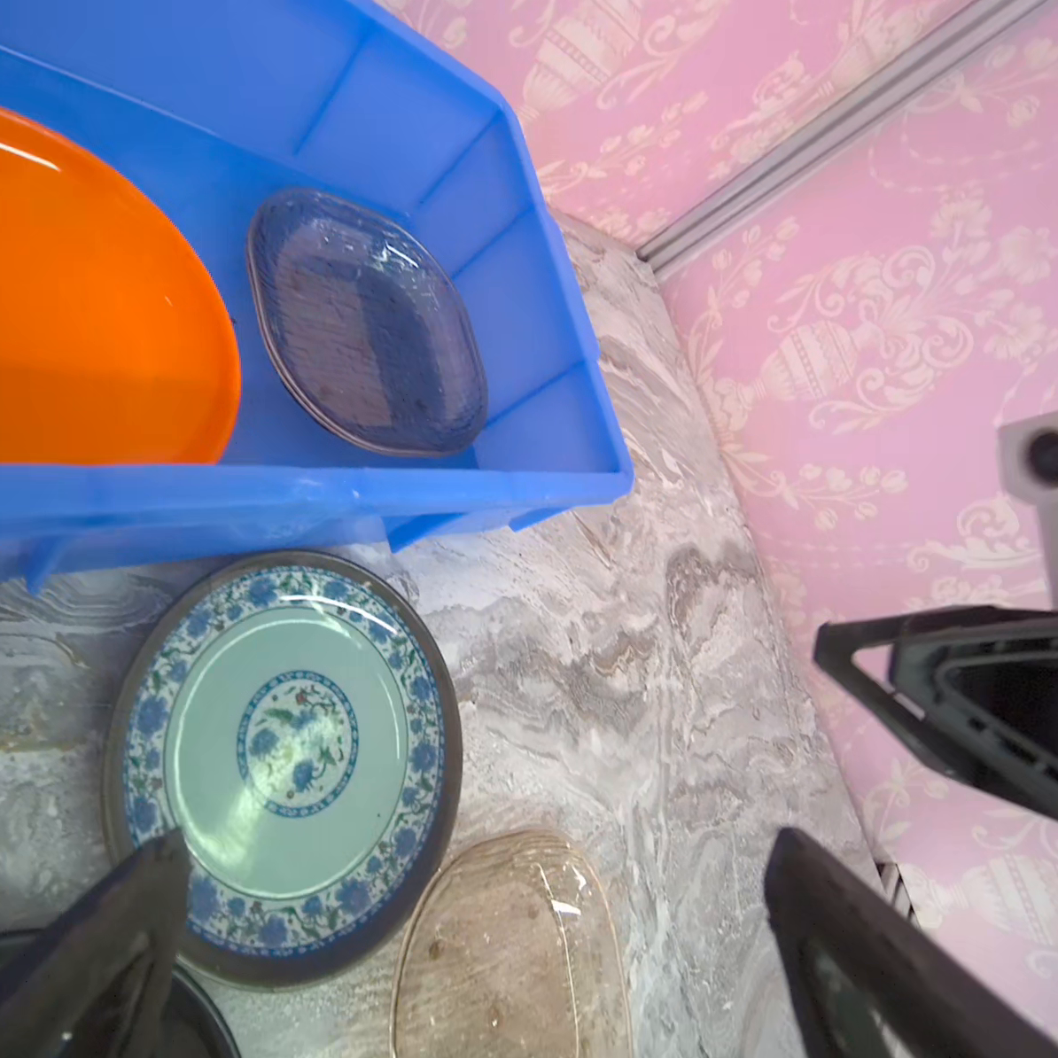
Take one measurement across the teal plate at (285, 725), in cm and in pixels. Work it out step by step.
Real size ≈ 14.7 cm
Edge pixels: (173, 608), (399, 925)
Size in pixels = √((399 − 173)² + (925 − 608)²) = 389 px
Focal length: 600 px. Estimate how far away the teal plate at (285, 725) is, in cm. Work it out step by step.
Depth = focal length × real size ÷ size in pixels = 600 × 14.7 ÷ 389 = 22.7 cm
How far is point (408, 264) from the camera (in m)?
0.365
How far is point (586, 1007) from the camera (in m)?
0.310
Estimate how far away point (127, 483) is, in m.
0.141
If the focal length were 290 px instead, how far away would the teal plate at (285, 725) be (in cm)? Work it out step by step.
Depth = focal length × real size ÷ size in pixels = 290 × 14.7 ÷ 389 = 11.0 cm
